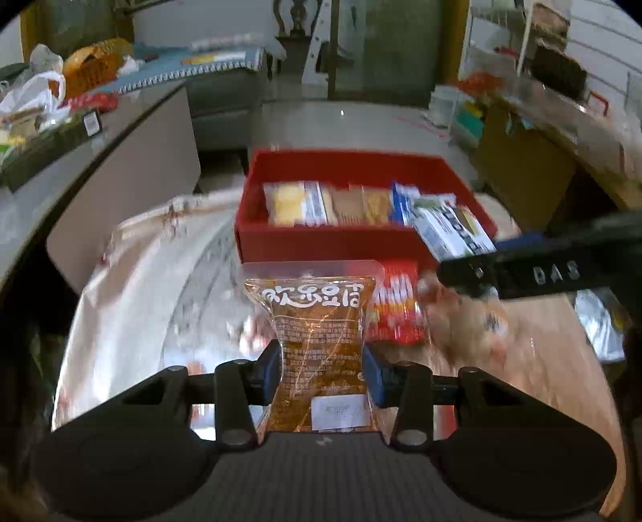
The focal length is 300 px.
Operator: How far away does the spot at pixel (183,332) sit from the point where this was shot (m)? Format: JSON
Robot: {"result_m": 0.268}
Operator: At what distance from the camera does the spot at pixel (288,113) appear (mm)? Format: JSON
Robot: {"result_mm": 1445}
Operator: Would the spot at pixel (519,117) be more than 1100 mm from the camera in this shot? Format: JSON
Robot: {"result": false}
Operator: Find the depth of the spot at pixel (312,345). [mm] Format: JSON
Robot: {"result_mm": 139}
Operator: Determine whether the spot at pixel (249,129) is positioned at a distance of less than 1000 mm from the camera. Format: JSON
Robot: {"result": true}
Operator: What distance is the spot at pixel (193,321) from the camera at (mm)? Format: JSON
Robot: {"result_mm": 276}
